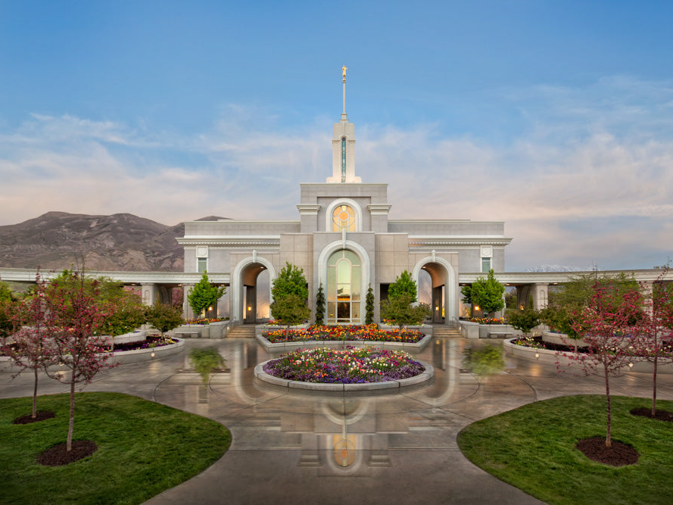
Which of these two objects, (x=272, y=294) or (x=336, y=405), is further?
(x=272, y=294)

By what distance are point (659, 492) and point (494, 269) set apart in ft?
147

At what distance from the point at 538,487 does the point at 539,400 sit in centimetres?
585

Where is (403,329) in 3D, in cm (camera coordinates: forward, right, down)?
(2501, 461, 533)

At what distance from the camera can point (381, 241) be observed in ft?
110

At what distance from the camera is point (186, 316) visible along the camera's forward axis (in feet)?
137

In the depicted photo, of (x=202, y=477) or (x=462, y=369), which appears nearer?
(x=202, y=477)

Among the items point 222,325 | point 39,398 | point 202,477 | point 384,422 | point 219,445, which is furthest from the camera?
point 222,325

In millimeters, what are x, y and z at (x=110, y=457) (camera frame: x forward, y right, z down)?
(7086, -4292, 3916)

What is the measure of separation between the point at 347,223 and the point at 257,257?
1283 centimetres

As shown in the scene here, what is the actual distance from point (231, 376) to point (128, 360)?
6773 millimetres

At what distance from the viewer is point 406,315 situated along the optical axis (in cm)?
2378

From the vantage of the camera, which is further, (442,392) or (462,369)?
(462,369)

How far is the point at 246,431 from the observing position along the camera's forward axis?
27.4ft

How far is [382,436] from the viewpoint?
26.4 ft

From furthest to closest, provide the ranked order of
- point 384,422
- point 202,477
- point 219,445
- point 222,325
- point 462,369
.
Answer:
point 222,325 → point 462,369 → point 384,422 → point 219,445 → point 202,477

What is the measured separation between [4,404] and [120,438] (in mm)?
5567

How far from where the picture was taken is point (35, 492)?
5868 mm

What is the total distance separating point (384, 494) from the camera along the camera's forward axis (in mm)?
5647

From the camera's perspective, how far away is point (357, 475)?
6244 millimetres

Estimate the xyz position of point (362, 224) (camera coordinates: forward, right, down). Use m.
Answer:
(42.12, 3.02, -3.21)

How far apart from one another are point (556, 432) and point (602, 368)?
9.52 meters

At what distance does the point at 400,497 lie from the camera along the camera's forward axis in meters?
5.55
